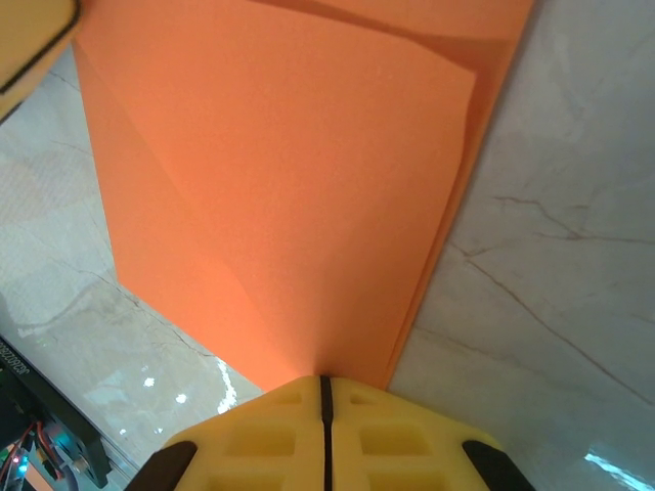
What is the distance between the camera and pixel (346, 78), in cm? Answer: approximately 5.6 centimetres
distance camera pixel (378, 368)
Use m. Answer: approximately 0.081 metres
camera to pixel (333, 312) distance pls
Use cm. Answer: approximately 8.0 centimetres
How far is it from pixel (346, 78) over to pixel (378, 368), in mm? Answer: approximately 54 millimetres
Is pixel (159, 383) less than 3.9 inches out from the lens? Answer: nope
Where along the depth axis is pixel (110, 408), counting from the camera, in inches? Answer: approximately 8.6 inches
